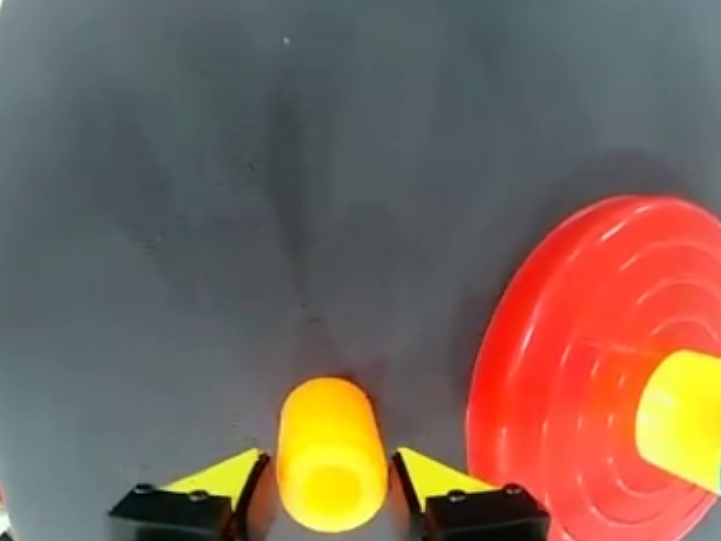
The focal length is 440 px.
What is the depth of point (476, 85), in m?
0.147
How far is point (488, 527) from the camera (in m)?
0.068
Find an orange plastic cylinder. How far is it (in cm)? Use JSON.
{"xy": [327, 447], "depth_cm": 9.7}
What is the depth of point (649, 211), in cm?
13.2
